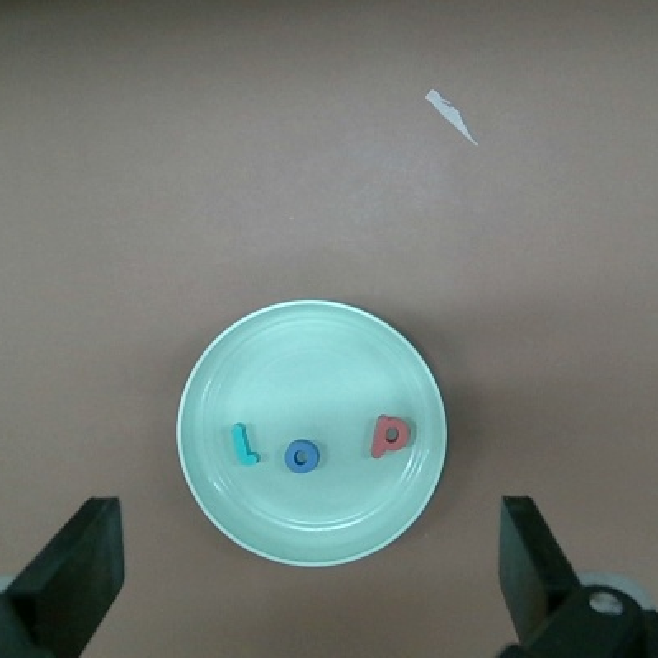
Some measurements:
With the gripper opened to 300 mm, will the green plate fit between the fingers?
yes

